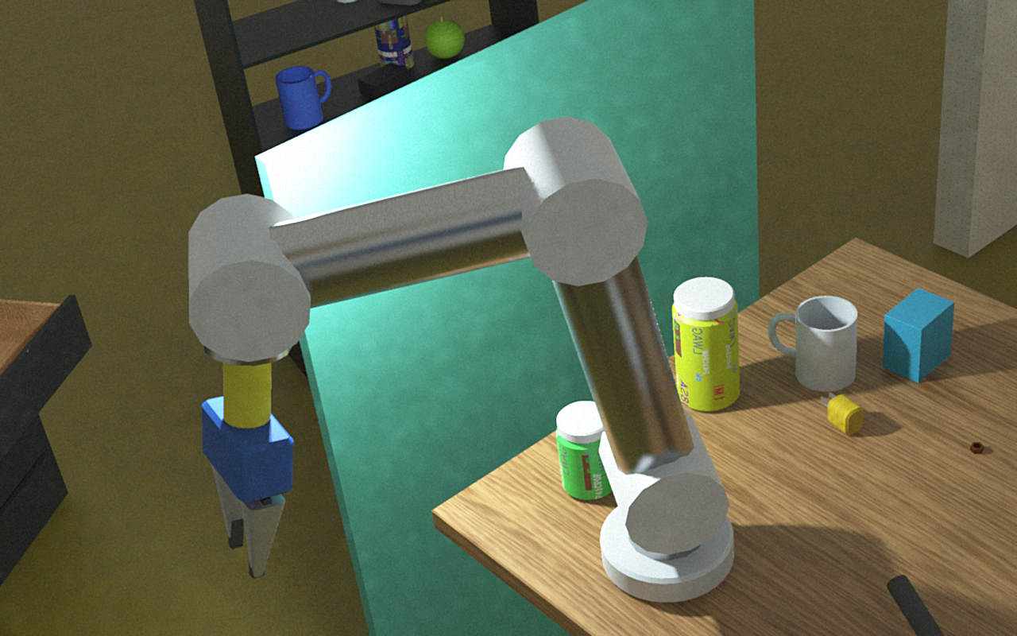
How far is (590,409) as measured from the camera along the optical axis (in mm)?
1681

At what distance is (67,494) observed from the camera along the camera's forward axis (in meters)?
2.90

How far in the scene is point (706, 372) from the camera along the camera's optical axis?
176.8cm

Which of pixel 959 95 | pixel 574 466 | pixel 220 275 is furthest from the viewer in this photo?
pixel 959 95

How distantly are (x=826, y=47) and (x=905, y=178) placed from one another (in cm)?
70.3

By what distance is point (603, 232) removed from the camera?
4.287 feet

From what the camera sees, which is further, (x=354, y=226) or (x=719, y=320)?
(x=719, y=320)

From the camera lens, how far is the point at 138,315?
337.1 cm

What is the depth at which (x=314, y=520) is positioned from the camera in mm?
2760

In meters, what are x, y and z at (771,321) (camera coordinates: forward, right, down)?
(1.832, 0.317, 0.004)

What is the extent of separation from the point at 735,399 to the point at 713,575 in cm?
30.4

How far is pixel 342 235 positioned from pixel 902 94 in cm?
275.6

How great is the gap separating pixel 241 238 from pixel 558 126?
11.76 inches

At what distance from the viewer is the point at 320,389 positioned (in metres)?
1.80

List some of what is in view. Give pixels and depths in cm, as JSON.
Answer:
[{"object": "jar", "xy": [581, 451], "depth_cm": 165.9}, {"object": "plug", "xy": [844, 413], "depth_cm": 173.1}]

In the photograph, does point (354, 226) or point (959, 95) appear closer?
point (354, 226)

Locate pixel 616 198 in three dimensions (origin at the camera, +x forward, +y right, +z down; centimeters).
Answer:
(129.0, 9.2, -10.2)

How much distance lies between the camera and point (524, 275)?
76.95 inches
